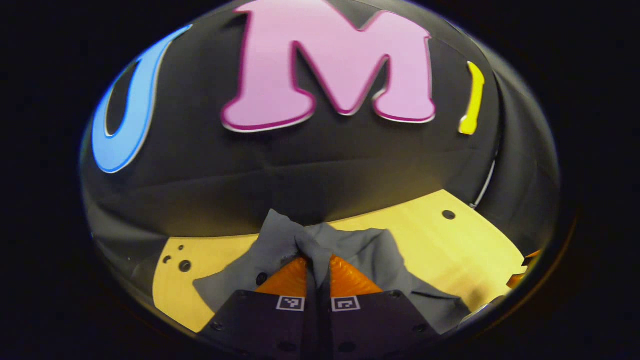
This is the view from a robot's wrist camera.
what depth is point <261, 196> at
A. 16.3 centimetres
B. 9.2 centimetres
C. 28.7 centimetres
C. 28.7 centimetres

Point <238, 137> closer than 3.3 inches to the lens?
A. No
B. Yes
A. No

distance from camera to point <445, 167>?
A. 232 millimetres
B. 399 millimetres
B. 399 millimetres

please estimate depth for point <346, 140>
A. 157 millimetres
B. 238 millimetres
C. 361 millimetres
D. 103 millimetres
B. 238 millimetres

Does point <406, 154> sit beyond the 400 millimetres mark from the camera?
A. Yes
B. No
B. No

